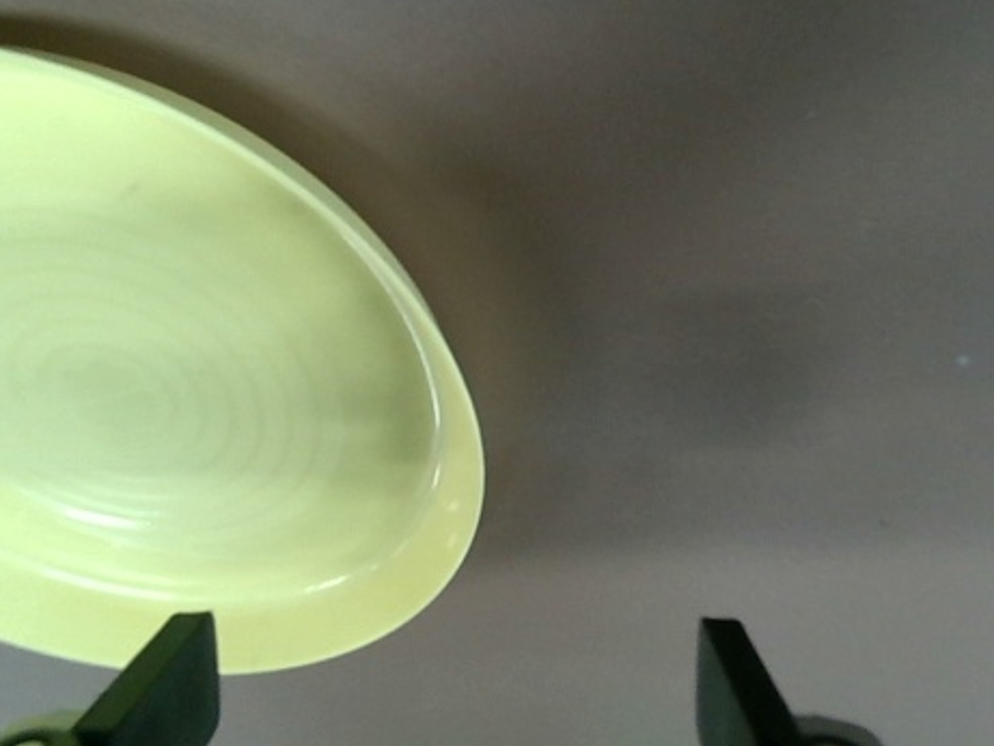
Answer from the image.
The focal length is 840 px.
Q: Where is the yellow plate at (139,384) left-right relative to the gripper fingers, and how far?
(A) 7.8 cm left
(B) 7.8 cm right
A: A
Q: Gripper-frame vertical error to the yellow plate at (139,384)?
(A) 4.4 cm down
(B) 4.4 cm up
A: B
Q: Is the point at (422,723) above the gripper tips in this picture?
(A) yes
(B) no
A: B
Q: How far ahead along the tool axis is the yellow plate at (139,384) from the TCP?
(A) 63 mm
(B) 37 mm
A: B
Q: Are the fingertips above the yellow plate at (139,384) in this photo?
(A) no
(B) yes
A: A
